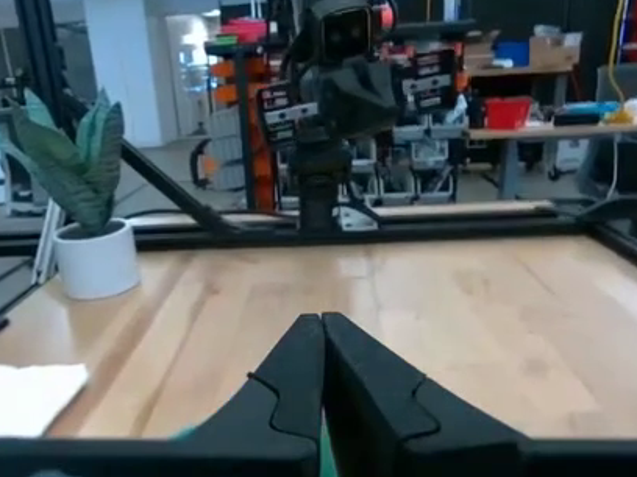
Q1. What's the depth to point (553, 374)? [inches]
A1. 15.8 in.

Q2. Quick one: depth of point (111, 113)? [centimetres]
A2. 50.3 cm.

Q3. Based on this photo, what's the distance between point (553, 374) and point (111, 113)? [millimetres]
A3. 463 mm.

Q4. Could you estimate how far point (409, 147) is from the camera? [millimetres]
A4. 2228 mm.

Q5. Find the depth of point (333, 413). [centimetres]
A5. 8.8 cm.

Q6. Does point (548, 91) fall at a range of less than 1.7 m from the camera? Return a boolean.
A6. False

